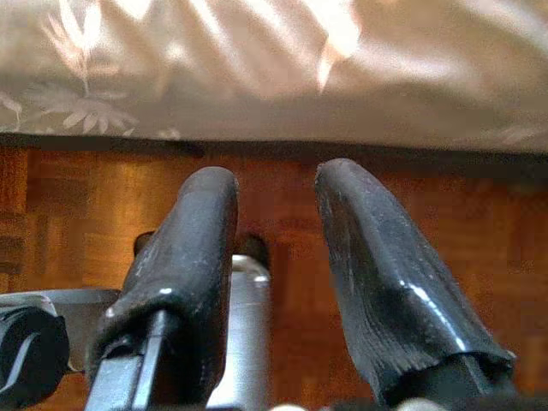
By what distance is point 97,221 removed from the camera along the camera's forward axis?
715mm

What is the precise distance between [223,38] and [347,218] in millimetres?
235

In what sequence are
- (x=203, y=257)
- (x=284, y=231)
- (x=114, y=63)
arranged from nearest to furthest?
(x=203, y=257) → (x=114, y=63) → (x=284, y=231)

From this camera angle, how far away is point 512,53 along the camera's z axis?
0.246 m

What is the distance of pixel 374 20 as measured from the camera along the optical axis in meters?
0.248

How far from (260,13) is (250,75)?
46 mm

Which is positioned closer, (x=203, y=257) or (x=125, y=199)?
(x=203, y=257)

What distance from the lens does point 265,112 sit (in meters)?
0.320

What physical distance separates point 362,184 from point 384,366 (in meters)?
0.037

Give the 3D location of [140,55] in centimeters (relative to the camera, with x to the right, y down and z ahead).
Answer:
(-10.6, -12.0, 27.5)

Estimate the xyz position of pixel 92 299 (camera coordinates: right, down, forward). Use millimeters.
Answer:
(-202, 108, 383)

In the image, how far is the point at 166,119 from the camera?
0.349 m

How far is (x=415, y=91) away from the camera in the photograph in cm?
27.5

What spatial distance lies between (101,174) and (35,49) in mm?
469

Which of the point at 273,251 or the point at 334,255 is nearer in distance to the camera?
the point at 334,255

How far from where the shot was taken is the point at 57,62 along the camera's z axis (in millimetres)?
286

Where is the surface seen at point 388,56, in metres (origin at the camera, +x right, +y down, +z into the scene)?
(0.088, -0.110, 0.255)

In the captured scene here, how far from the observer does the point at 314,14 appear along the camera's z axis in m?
0.252

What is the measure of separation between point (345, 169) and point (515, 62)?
250mm

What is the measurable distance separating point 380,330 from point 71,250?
31.17 inches

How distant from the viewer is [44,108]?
0.353 meters

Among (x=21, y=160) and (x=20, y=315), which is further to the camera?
(x=21, y=160)

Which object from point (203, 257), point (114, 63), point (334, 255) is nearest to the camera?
point (203, 257)
